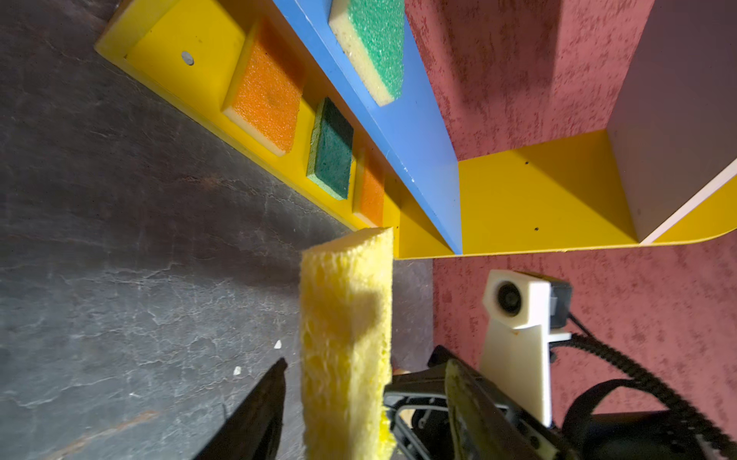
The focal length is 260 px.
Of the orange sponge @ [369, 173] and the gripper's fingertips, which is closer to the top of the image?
the orange sponge @ [369, 173]
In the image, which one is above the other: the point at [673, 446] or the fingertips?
the fingertips
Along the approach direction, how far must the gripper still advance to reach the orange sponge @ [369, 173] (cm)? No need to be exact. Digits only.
37
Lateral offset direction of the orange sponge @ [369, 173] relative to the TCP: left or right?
right
